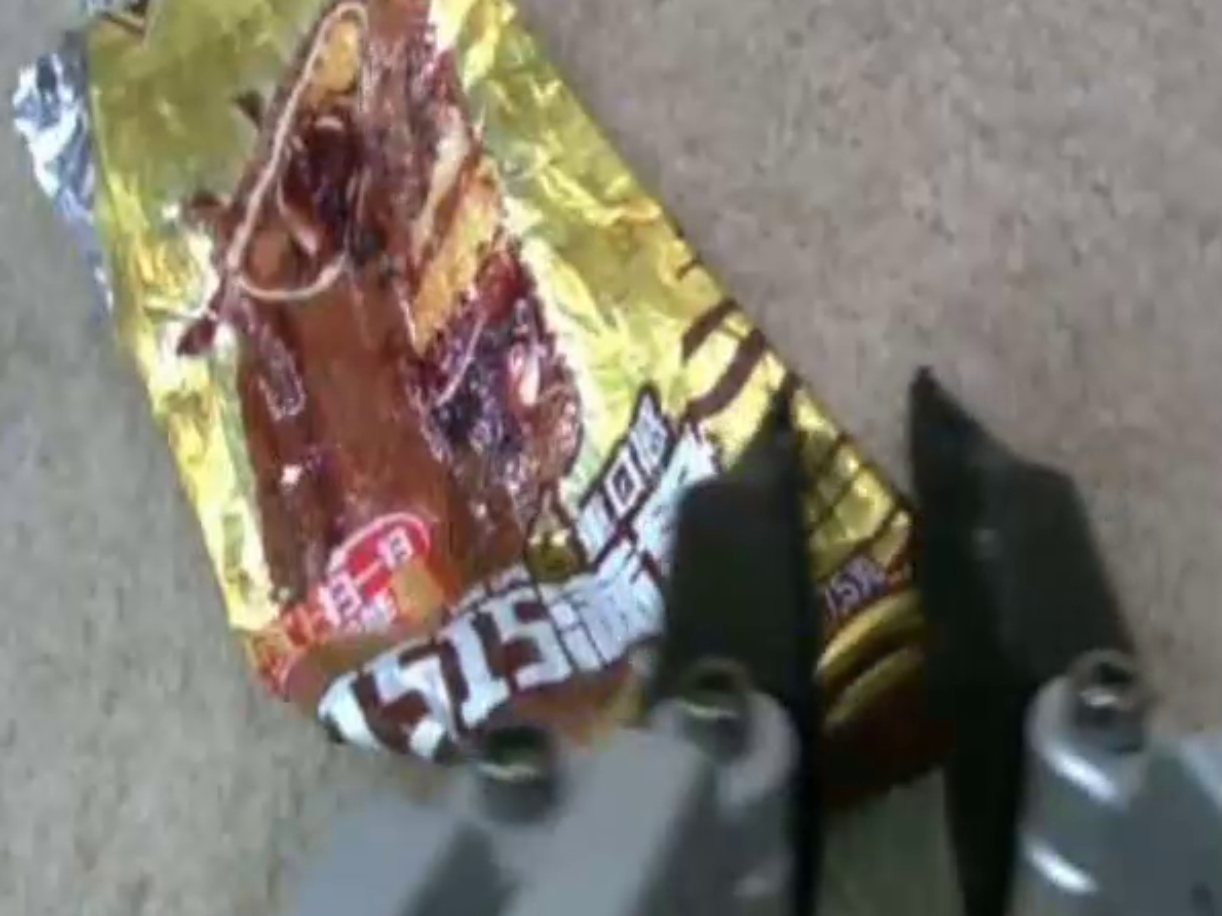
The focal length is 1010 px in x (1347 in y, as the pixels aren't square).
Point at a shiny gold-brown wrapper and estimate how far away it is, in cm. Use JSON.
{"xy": [370, 329], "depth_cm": 14.7}
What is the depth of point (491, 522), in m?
0.132
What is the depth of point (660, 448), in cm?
12.7
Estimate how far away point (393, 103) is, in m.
0.158
